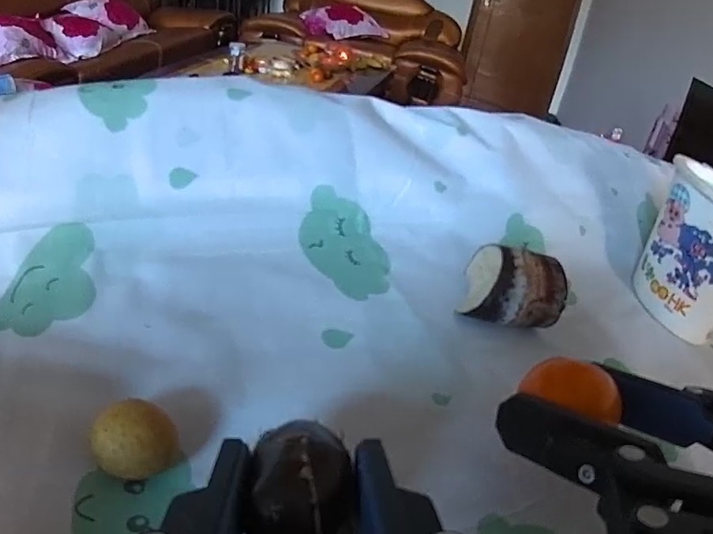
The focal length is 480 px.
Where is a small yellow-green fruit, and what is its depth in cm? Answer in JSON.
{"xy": [133, 439], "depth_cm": 13.2}
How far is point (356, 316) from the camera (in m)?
0.211
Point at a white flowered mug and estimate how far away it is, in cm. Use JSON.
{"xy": [712, 244], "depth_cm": 19.9}
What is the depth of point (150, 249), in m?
0.215
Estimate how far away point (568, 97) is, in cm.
321.5
